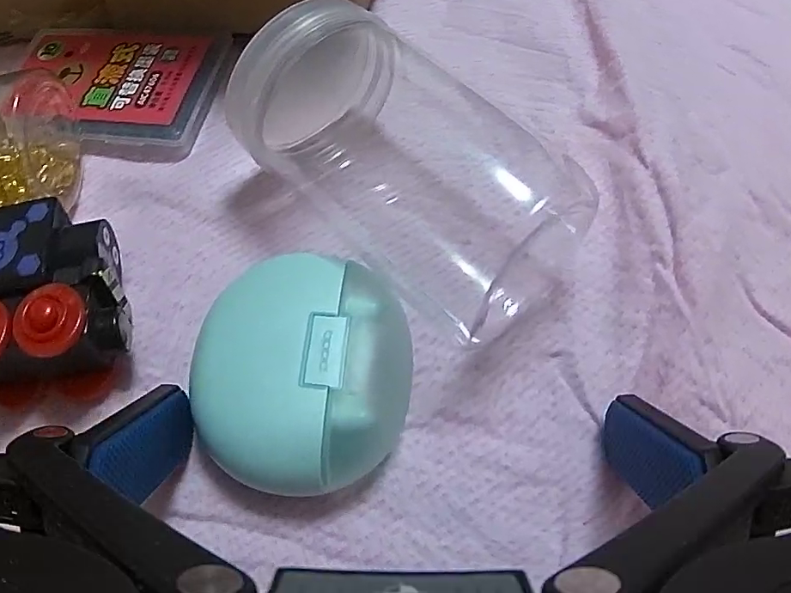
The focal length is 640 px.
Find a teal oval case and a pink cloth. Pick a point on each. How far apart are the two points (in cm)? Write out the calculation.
Teal oval case: pixel (294, 374), depth: about 13.2 cm
Pink cloth: pixel (680, 90), depth: about 20.6 cm
Offset in the image plane: about 14.6 cm
Depth offset = 20.6 - 13.2 = 7.4 cm
Distance = sqrt(offset in the image plane^2 + depth offset^2) = sqrt(14.6^2 + 7.4^2) = 16.4 cm
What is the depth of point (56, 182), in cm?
17.3
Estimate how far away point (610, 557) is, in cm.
6.1
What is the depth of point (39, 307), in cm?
13.2
